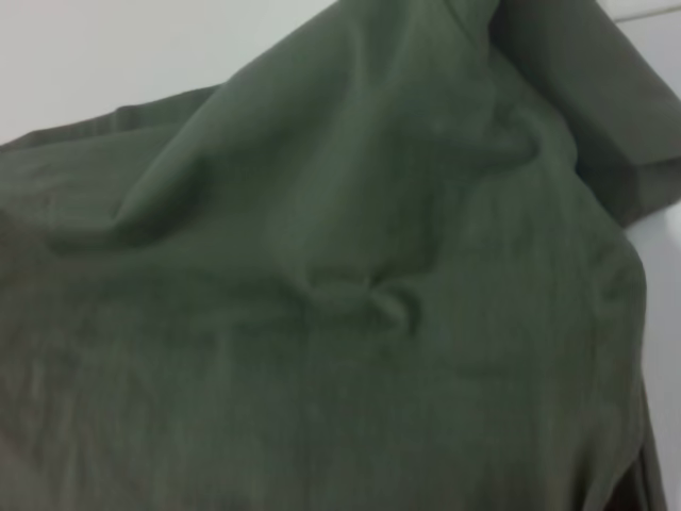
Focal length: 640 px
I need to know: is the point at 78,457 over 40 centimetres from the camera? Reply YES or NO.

NO

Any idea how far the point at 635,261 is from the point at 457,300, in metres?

0.062

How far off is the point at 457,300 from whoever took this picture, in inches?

9.4

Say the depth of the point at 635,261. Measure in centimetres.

21.4

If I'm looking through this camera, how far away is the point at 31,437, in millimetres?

299

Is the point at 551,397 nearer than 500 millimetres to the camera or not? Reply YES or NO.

YES

